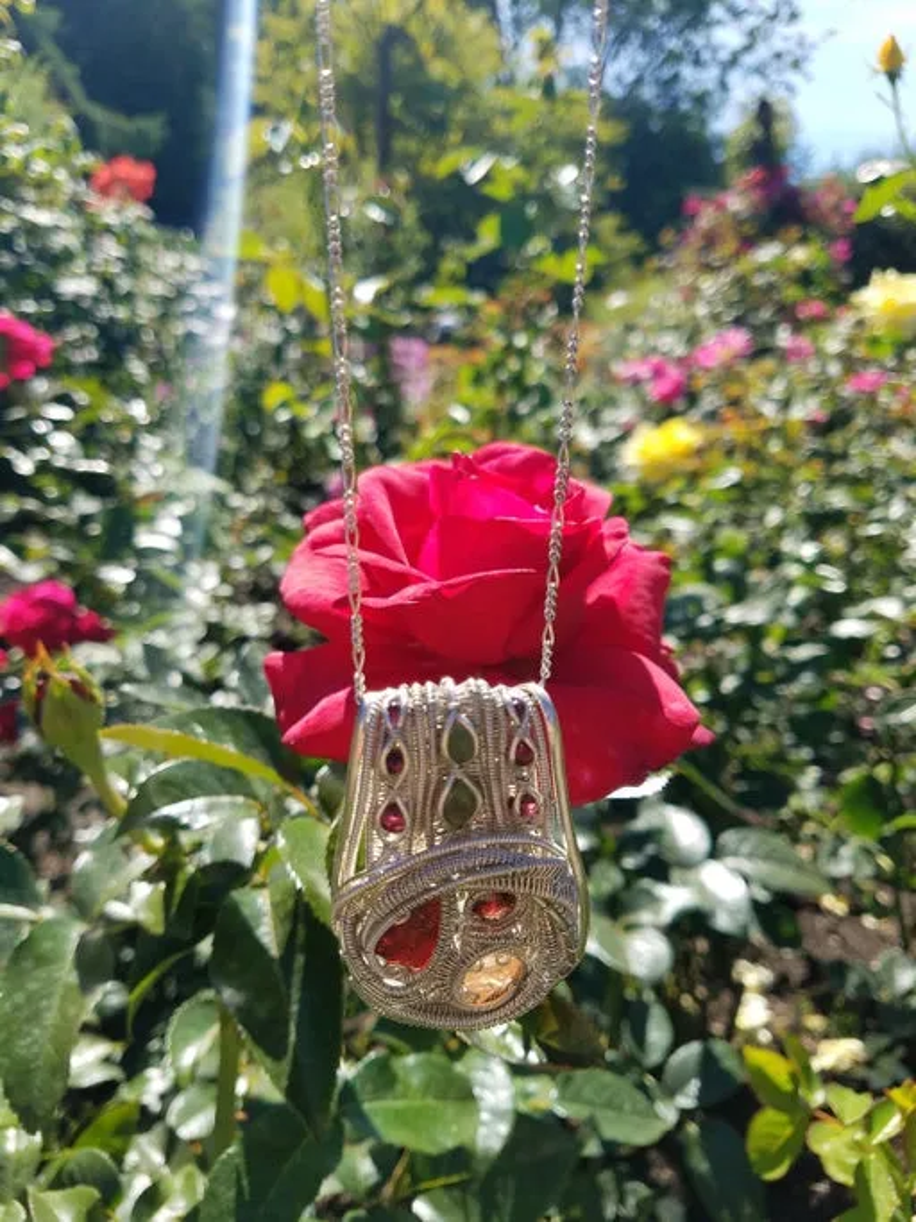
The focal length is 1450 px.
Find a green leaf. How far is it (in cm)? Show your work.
Position in the image: (312, 1022)
Opposite edges: (310, 911), (310, 1128)
Size in the image = 1128 - 911 = 217 px
Actual size ≈ 5.0 cm
Distance from the camera = focal length × actual size / size in the image = 1450 × 5.0 / 217 = 33.4 cm
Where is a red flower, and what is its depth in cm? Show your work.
Position in the image: (489, 611)
Opposite edges: (292, 560), (671, 664)
Size in the image = √((671 - 292)² + (664 - 560)²) = 393 px
Actual size ≈ 9.2 cm
Distance from the camera = focal length × actual size / size in the image = 1450 × 9.2 / 393 = 33.9 cm
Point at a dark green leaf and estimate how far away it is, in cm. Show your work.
Position in the image: (186, 789)
Opposite edges: (129, 804), (262, 782)
Size in the image = √((262 - 129)² + (804 - 782)²) = 135 px
Actual size ≈ 3.5 cm
Distance from the camera = focal length × actual size / size in the image = 1450 × 3.5 / 135 = 37.6 cm
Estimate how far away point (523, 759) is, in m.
0.309
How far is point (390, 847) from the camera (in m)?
0.307
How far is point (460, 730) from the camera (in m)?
0.303
